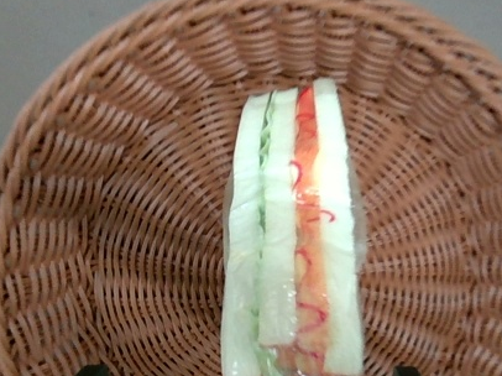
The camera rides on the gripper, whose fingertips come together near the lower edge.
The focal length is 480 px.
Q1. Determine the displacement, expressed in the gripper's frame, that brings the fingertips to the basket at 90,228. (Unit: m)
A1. Go 0.099 m left, 0.030 m up and 0.111 m forward.

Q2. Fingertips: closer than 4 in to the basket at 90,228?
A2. no

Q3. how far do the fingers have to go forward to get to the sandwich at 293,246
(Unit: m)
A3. It's 0.022 m.

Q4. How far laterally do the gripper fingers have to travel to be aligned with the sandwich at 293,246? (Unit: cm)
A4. 1.4 cm right, roughly.

